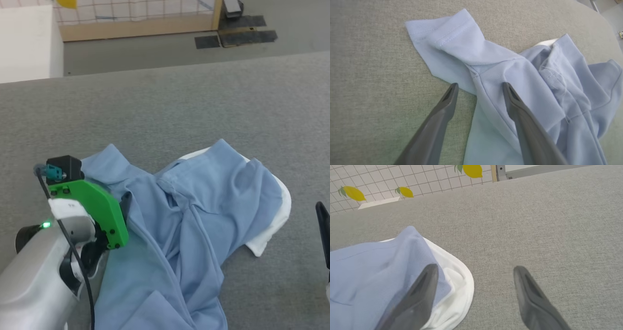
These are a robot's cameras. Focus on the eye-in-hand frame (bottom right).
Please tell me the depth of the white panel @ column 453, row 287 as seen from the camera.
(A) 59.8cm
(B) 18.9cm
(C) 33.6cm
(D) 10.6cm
(B)
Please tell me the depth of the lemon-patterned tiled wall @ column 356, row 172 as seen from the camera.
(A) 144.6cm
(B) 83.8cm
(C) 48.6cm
(B)
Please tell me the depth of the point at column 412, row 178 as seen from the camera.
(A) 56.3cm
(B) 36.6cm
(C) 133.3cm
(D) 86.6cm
(D)
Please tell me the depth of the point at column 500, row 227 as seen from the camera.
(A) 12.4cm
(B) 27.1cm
(B)
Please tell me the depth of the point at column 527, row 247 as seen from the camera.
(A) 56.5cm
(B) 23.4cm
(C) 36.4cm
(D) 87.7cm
(B)
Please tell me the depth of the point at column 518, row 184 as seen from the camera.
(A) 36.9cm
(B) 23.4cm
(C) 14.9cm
(A)
